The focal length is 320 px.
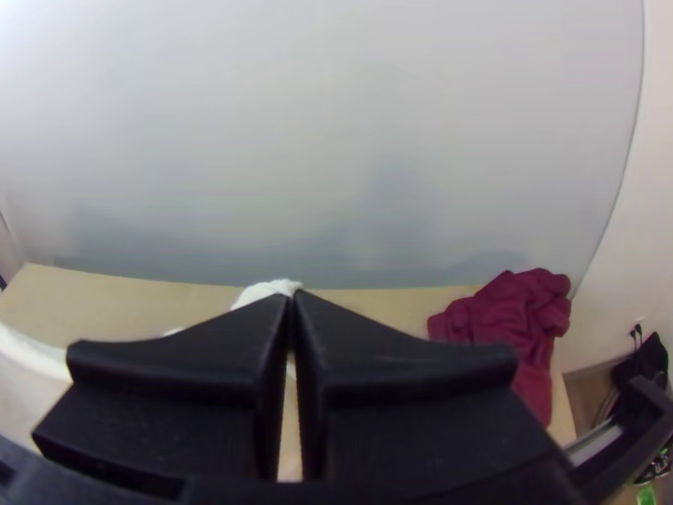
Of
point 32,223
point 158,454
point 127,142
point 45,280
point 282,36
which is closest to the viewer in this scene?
point 158,454

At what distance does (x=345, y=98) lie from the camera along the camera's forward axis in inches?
17.43

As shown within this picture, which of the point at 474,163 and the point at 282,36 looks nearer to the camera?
the point at 282,36

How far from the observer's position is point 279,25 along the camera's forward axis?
0.369m

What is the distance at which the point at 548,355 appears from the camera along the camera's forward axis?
35.6 centimetres

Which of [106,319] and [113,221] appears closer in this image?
[106,319]

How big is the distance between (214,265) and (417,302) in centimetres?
44.7

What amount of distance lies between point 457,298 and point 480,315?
3.73 inches

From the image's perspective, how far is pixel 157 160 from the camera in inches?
20.55

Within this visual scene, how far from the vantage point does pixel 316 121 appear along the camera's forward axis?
1.538 ft

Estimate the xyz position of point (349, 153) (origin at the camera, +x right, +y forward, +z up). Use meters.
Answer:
(0.022, 0.503, 0.158)

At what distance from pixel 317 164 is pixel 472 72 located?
0.974 ft

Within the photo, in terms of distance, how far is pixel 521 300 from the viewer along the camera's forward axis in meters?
0.379

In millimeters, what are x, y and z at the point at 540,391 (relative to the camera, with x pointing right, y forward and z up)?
(250, 304, -173)

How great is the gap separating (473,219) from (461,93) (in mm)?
239

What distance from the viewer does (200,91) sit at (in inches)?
17.21

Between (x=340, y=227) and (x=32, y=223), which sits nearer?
(x=340, y=227)

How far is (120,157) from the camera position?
0.519 m

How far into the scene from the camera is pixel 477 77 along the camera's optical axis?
40.3 centimetres

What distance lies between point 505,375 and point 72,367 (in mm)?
67

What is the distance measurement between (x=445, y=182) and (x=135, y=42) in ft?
1.934

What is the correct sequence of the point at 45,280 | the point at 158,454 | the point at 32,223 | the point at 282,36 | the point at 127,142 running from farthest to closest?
the point at 32,223 → the point at 45,280 → the point at 127,142 → the point at 282,36 → the point at 158,454

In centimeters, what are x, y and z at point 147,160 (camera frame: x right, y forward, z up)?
(-36.3, 52.3, 17.2)
